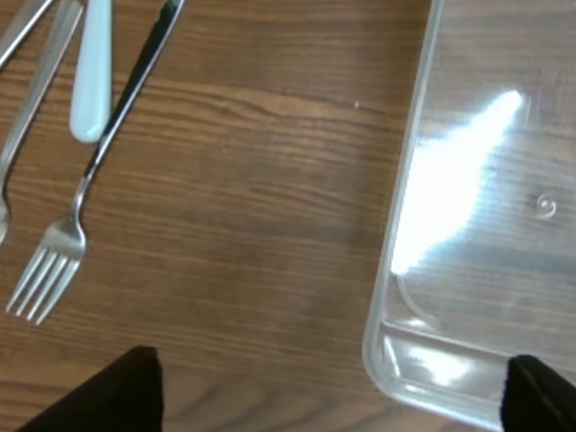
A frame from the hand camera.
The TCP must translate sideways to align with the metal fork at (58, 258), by 0.15 metres to the left.
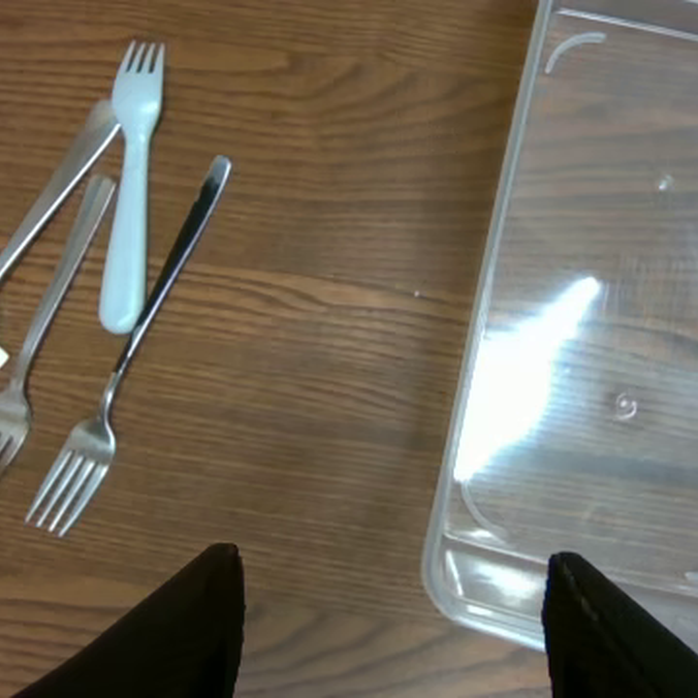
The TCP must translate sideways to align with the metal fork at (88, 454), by 0.15 metres to the left.
